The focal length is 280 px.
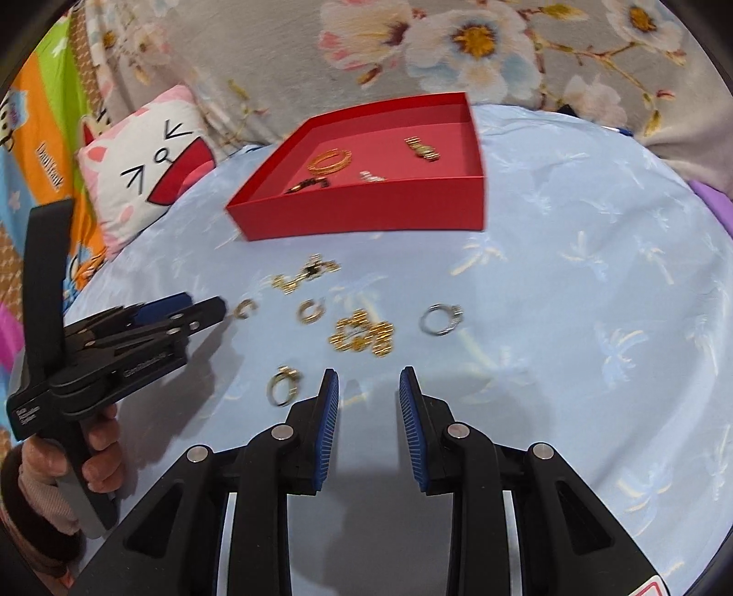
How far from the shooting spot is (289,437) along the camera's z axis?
0.074m

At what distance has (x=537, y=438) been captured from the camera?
0.350 ft

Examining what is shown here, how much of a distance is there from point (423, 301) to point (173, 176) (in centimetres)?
61.1

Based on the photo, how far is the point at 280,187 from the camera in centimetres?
32.8

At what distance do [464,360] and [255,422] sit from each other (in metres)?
0.123

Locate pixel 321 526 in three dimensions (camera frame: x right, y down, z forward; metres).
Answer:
(-0.022, 0.102, 0.103)

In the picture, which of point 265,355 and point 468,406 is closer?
point 468,406

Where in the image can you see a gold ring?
(283, 384)

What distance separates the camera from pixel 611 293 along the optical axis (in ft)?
0.464

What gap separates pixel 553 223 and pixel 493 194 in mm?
67

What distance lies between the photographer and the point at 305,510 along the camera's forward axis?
10.9 cm

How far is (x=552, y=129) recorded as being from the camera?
266mm

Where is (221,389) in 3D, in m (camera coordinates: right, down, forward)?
(-0.098, 0.055, 0.166)

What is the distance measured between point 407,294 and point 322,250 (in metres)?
0.092

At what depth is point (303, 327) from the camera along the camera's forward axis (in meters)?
0.186

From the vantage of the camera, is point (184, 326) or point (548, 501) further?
point (184, 326)

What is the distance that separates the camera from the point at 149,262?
0.343 metres

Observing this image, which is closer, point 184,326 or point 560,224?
point 184,326
